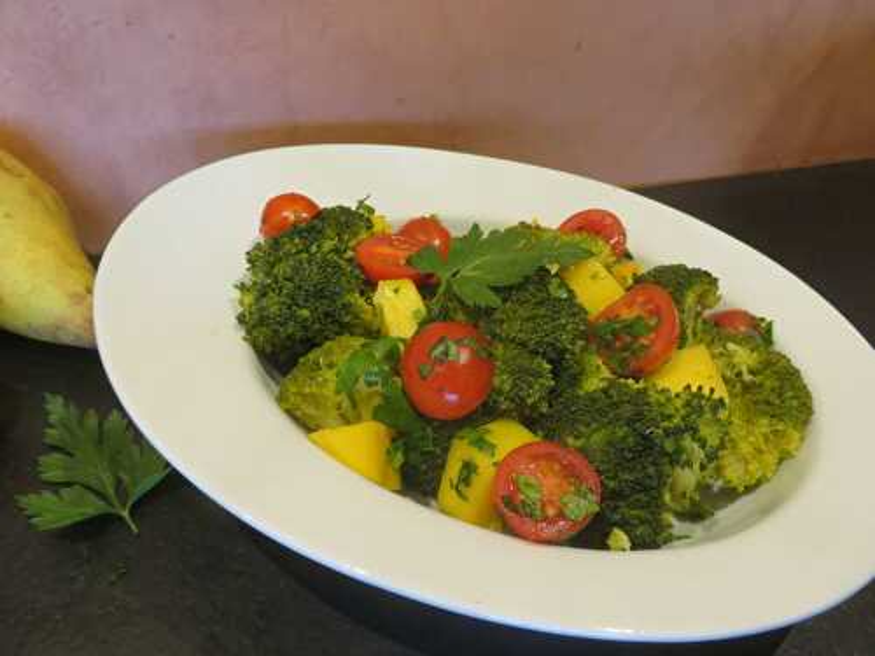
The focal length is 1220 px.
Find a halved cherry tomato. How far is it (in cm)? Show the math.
Position in the image: (546, 492)
Endpoints: (494, 483), (601, 501)
Apparent size = sqrt((601 - 494)^2 + (501 - 483)^2) = 109 px
Physical size: about 2.7 cm
Depth = focal length * physical size / apparent size = 1220 * 2.7 / 109 = 30.2 cm
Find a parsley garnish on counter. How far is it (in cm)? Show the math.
Position in the image: (90, 467)
Endpoints: (20, 506), (144, 441)
Apparent size = sqrt((144 - 20)^2 + (506 - 441)^2) = 140 px
Physical size: about 3.8 cm
Depth = focal length * physical size / apparent size = 1220 * 3.8 / 140 = 33.1 cm
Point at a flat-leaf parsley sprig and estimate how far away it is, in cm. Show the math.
Position in the image: (494, 261)
Endpoints: (408, 263), (587, 249)
Apparent size = sqrt((587 - 408)^2 + (263 - 249)^2) = 180 px
Physical size: about 5.1 cm
Depth = focal length * physical size / apparent size = 1220 * 5.1 / 180 = 34.6 cm
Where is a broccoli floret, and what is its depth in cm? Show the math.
Position in the image: (641, 453)
Endpoints: (594, 390), (686, 515)
Apparent size = sqrt((686 - 594)^2 + (515 - 390)^2) = 155 px
Physical size: about 4.1 cm
Depth = focal length * physical size / apparent size = 1220 * 4.1 / 155 = 32.3 cm
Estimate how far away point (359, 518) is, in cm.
29.0
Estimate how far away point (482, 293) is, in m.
0.34
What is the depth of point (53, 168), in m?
0.42
